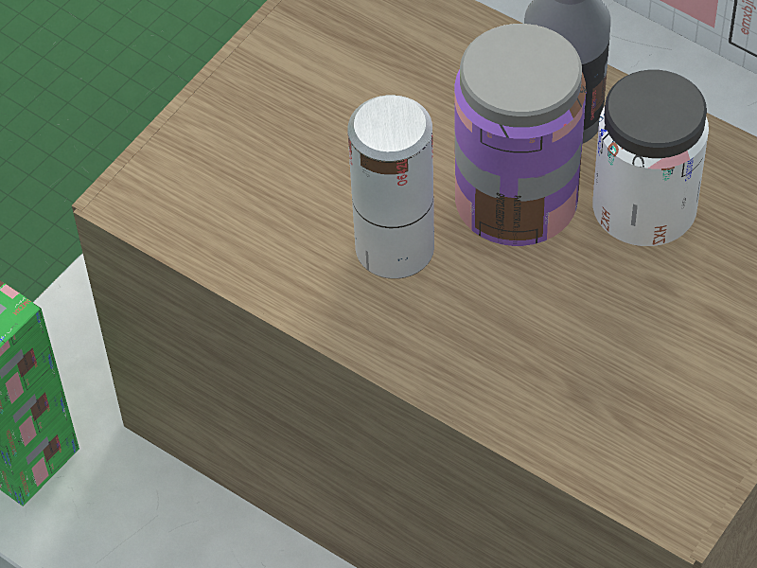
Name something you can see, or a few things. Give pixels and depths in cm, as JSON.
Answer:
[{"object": "jar", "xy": [519, 133], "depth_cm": 138.2}]

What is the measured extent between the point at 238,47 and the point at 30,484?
37.7 centimetres

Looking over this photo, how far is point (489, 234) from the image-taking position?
1472 mm

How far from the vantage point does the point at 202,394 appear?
1601mm

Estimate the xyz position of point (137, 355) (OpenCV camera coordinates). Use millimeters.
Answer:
(-177, 53, 1621)

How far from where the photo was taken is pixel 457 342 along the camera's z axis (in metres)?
1.439

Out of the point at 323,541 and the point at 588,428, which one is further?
the point at 323,541

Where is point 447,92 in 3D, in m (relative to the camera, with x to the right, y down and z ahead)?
(0.049, -0.136, 1.562)

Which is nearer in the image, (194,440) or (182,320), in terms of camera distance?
(182,320)

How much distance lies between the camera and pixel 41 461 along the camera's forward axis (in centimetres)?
168.5

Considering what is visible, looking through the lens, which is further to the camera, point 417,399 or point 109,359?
point 109,359

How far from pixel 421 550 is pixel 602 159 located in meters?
0.322

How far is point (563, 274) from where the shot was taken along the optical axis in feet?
4.815

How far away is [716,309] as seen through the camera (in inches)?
57.00

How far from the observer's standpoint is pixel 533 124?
137.7cm

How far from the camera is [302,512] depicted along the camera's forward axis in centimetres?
164.7

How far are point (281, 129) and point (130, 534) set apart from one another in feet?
1.150

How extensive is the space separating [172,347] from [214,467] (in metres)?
0.149
